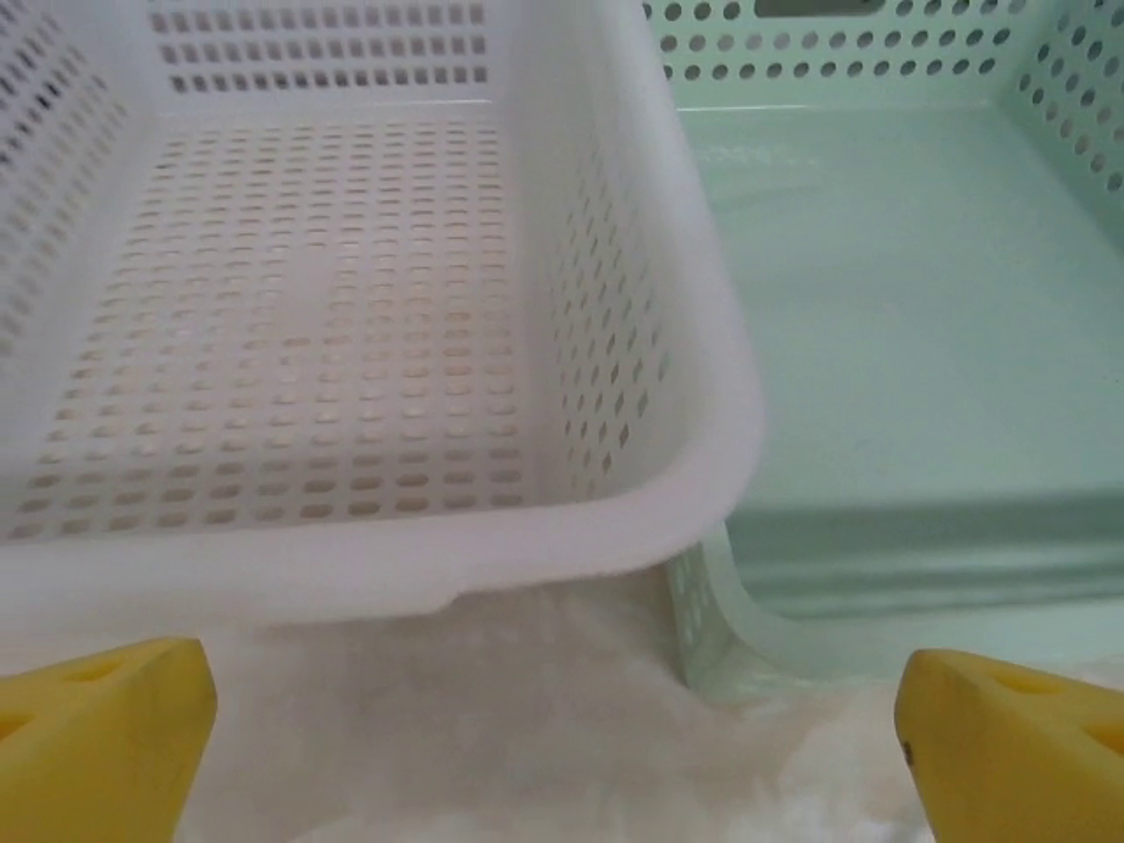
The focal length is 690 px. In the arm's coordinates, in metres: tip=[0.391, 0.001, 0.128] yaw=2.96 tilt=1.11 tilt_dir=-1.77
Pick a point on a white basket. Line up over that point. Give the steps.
White basket: pixel (529, 547)
Going straight down, the gripper lands at: (537, 811)
Gap right in the picture ≈ -0.004 m
Gap up in the picture ≈ 0.026 m
Picture right, in the arm's axes = (cos(yaw), sin(yaw)) = (cos(2.96), sin(2.96)) = (-0.984, 0.181)
Picture up, in the arm's axes = (-sin(yaw), cos(yaw)) = (-0.181, -0.984)
Move = gap right × picture right + gap up × picture up = -0.004 × (-0.984, 0.181) + 0.026 × (-0.181, -0.984) = (-0.001, -0.026) m
Goal = tip + move = (0.391, 0.001) + (-0.001, -0.026) = (0.390, -0.025) m
Length of the move = √((-0.001)² + (-0.026)²) = 0.026 m
Lined up before moving (within 0.02 m)? 0.026 ≥ 0.02, so no
